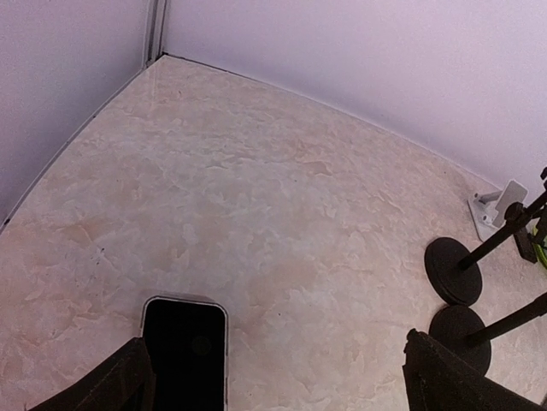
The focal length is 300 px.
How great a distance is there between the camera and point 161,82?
0.456 meters

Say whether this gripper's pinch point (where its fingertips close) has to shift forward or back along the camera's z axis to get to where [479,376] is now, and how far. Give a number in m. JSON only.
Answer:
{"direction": "back", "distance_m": 0.035}

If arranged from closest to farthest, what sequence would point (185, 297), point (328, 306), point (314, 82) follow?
1. point (185, 297)
2. point (328, 306)
3. point (314, 82)

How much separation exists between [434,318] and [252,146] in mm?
333

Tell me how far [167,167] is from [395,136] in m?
0.449

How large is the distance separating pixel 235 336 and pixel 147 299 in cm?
8.6

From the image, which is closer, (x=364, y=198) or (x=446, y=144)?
(x=364, y=198)

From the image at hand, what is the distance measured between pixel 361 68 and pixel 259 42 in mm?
200

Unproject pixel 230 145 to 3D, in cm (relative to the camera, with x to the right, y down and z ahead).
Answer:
(-6.0, -8.3, 40.7)

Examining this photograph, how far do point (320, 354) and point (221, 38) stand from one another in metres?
0.553

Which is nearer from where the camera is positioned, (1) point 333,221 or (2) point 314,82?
(1) point 333,221

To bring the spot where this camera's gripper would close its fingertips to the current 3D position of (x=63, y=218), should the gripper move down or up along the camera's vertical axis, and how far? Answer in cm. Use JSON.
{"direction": "up", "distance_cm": 3.7}

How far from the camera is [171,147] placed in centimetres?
37.1

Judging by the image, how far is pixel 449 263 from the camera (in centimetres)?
37.3

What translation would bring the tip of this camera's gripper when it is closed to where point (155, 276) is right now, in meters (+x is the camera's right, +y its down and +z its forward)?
(-0.113, 0.016, 0.170)

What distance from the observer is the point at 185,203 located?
0.326 m

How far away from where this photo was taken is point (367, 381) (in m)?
0.256

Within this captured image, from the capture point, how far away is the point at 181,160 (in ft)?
1.191

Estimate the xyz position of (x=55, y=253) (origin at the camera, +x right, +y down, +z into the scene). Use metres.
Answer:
(-0.214, 0.047, 0.239)

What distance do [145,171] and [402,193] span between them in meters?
0.380

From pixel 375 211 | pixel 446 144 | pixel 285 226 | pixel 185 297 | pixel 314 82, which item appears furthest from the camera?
pixel 446 144

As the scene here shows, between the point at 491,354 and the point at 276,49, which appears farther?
the point at 276,49

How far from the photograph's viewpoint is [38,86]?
269mm

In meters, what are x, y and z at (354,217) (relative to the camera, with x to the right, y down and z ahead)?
(0.106, 0.015, 0.392)

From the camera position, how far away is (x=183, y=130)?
0.398 metres

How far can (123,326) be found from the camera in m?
0.226

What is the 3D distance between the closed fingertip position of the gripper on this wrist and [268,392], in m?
0.174
